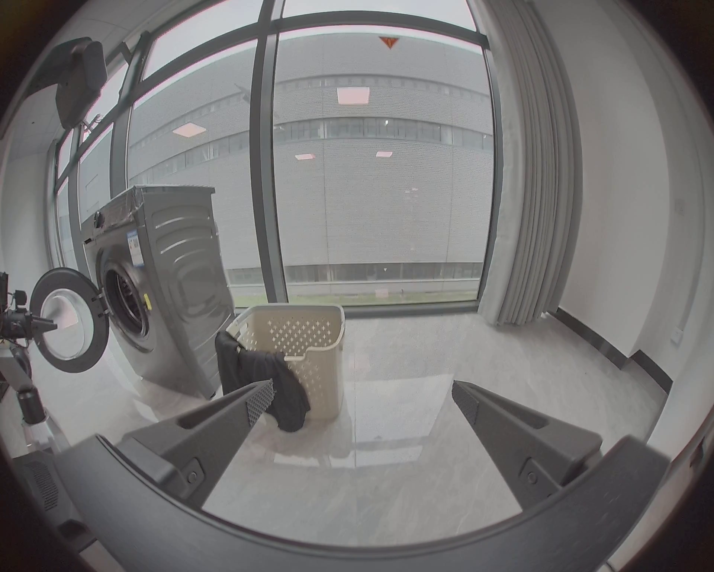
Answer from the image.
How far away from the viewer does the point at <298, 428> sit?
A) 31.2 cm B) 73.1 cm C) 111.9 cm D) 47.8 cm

D

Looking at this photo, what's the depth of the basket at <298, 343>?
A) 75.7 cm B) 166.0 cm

A

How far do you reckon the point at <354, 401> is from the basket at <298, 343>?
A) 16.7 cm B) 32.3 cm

B

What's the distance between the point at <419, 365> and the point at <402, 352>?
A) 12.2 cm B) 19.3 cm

A

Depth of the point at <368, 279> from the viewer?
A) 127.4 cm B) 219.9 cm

A

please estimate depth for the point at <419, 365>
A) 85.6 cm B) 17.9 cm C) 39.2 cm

A

